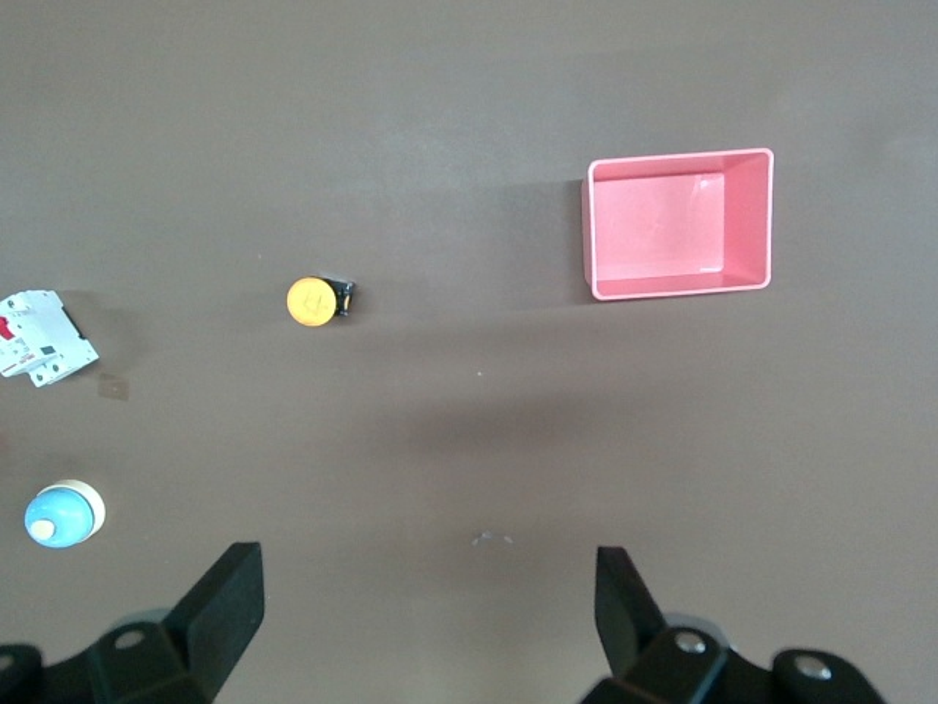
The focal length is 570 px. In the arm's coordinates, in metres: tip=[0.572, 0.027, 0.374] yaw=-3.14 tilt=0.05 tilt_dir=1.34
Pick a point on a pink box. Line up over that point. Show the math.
Pink box: at (676, 223)
Spot straight below the gripper: (462, 350)
Error right in the image ≈ 0.196 m
Error up in the image ≈ 0.116 m
Image right, in the arm's axes = (cos(yaw), sin(yaw)) = (cos(-3.14), sin(-3.14)) = (-1.000, -0.002)
Image up, in the arm's axes = (-sin(yaw), cos(yaw)) = (0.002, -1.000)
Move = error right × image right + error up × image up = 0.196 × (-1.000, -0.002) + 0.116 × (0.002, -1.000) = (-0.196, -0.116) m
New position = tip + move = (0.572, 0.027) + (-0.196, -0.116) = (0.376, -0.089) m
Length of the move = √((-0.196)² + (-0.116)²) = 0.228 m
Lined up before moving (within 0.02 m)? 0.228 ≥ 0.02, so no
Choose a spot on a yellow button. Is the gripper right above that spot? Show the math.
Yellow button: at (311, 297)
Spot straight below the gripper: (462, 350)
Error right in the image ≈ -0.118 m
Error up in the image ≈ 0.058 m
Image right, in the arm's axes = (cos(yaw), sin(yaw)) = (cos(-3.14), sin(-3.14)) = (-1.000, -0.002)
Image up, in the arm's axes = (-sin(yaw), cos(yaw)) = (0.002, -1.000)
Move = error right × image right + error up × image up = -0.118 × (-1.000, -0.002) + 0.058 × (0.002, -1.000) = (0.118, -0.058) m
New position = tip + move = (0.572, 0.027) + (0.118, -0.058) = (0.690, -0.031) m
Length of the move = √(0.118² + (-0.058)²) = 0.131 m
Lined up (within 0.02 m)? 0.131 ≥ 0.02, so no
